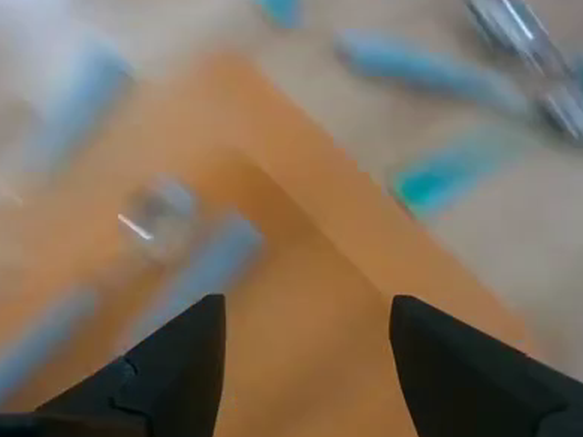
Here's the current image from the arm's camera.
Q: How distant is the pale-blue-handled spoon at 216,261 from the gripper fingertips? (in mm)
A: Around 138 mm to the pale-blue-handled spoon at 216,261.
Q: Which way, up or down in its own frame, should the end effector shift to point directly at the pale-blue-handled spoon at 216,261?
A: It's down.
